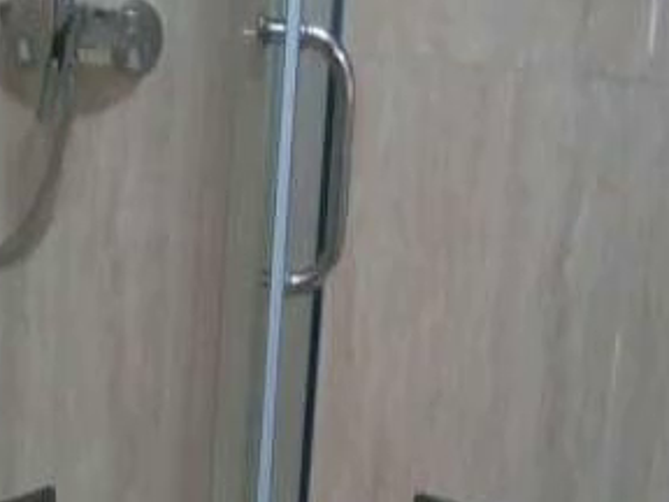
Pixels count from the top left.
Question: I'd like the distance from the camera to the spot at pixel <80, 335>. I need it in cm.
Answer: 96.9

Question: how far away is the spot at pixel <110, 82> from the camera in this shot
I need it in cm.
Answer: 95.3

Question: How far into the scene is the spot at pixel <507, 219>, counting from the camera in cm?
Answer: 106.1

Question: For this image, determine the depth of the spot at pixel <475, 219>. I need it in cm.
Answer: 105.3

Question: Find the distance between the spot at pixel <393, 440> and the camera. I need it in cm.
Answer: 105.7

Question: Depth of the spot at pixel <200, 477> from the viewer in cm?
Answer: 101.2

